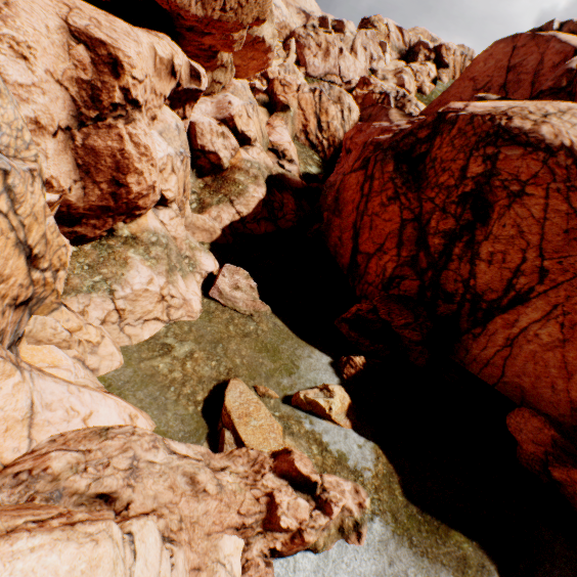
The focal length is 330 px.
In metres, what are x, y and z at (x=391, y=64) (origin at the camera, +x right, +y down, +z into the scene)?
(19.36, -42.58, 61.58)

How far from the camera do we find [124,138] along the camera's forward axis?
11.4 metres

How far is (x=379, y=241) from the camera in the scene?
19.3m

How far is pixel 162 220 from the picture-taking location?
16.4m

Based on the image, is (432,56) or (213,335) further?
(432,56)

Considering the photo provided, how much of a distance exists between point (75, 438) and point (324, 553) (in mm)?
7586

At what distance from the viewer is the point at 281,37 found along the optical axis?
5003 centimetres

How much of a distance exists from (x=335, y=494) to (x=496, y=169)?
1512 centimetres

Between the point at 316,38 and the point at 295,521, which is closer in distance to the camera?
the point at 295,521

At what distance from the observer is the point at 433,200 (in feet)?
55.0

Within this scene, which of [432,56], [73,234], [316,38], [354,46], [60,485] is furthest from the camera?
[432,56]

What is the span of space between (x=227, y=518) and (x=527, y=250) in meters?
16.1

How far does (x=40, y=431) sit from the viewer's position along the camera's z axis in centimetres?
769

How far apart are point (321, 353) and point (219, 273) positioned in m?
7.17

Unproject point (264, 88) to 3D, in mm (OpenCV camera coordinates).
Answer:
(-3244, -26186, 41723)

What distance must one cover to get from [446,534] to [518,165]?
48.6 feet

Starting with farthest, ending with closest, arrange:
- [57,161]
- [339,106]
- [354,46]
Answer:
[354,46]
[339,106]
[57,161]

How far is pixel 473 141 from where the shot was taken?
16.0m

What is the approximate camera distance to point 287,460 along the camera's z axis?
9878 millimetres

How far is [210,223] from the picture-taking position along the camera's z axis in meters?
21.7

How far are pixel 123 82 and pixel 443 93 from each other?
42599 millimetres

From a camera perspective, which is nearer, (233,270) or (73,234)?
(73,234)

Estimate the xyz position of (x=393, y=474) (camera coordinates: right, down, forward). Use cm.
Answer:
(361, 644, 1182)
